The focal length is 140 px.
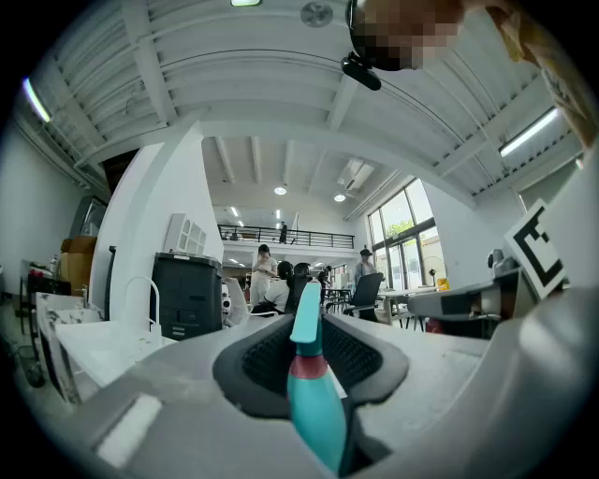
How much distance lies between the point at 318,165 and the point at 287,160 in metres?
1.143

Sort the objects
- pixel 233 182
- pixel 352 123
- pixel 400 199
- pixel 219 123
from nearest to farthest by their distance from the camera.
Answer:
1. pixel 219 123
2. pixel 352 123
3. pixel 400 199
4. pixel 233 182

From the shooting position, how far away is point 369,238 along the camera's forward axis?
18.494ft

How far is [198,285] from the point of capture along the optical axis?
92.7 centimetres

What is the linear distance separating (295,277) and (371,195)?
469.0 centimetres

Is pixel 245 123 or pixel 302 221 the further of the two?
pixel 302 221

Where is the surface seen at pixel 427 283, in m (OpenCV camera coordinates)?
(3.592, 1.216, 3.170)

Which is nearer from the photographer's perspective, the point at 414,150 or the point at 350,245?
the point at 414,150

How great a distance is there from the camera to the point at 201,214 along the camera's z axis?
285.2 cm

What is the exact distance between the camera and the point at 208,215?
3.170 metres

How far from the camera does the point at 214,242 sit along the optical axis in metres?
3.686

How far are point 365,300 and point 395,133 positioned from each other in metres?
2.001

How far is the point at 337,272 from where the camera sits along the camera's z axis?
6.445m

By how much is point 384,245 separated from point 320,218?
9.830 feet

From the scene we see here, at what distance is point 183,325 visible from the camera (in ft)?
2.536

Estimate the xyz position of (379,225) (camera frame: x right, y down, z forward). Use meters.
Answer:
(3.183, -0.642, 5.342)

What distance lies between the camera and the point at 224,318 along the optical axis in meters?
1.259

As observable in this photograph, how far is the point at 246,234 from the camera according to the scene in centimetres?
607.5

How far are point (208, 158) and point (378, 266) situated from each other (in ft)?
26.531

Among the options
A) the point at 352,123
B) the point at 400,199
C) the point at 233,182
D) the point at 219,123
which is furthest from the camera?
the point at 233,182

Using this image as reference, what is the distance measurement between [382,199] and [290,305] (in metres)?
5.015

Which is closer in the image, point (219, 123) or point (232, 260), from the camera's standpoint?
point (219, 123)

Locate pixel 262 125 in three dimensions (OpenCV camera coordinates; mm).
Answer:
(-384, -1140, 1133)
